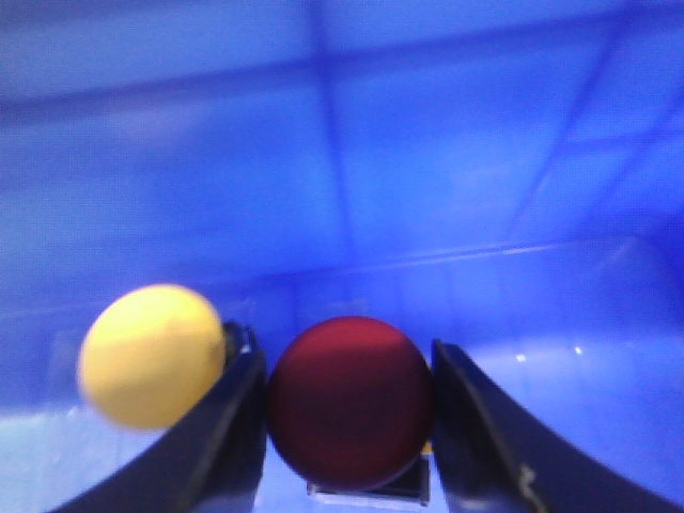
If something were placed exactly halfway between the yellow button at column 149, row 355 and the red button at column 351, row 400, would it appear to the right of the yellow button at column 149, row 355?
yes

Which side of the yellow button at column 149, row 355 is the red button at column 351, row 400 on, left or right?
right

